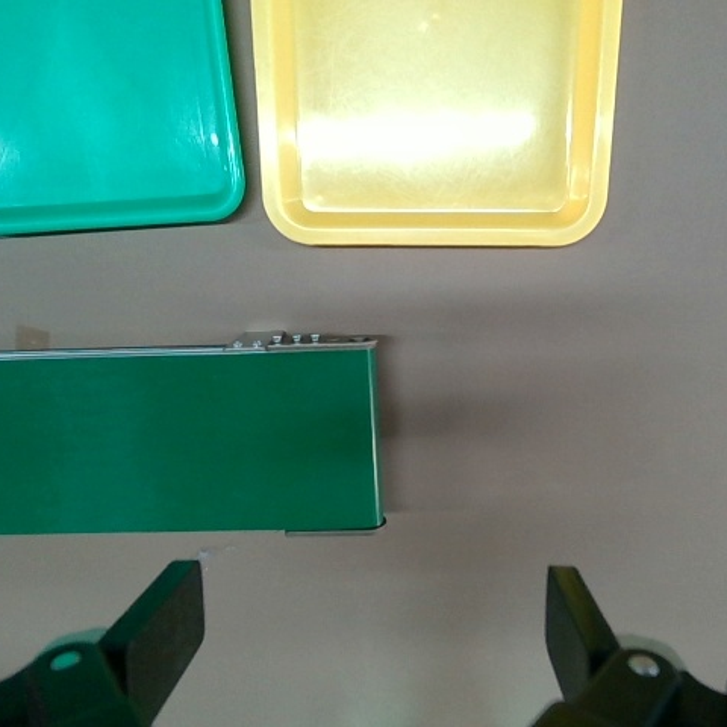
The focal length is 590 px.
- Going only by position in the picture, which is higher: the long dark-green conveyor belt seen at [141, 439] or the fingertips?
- the long dark-green conveyor belt seen at [141, 439]
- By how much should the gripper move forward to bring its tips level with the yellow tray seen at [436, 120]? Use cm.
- roughly 32.2 centimetres
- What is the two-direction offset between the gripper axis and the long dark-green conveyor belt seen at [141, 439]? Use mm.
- 205 millimetres to the left, 33 millimetres down
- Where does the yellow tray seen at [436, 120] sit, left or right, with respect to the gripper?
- right
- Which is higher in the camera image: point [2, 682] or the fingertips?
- the fingertips
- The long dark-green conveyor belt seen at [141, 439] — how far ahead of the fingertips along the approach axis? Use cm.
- roughly 29.7 centimetres
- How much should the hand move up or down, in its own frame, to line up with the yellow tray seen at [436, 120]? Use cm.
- 21.7 centimetres up
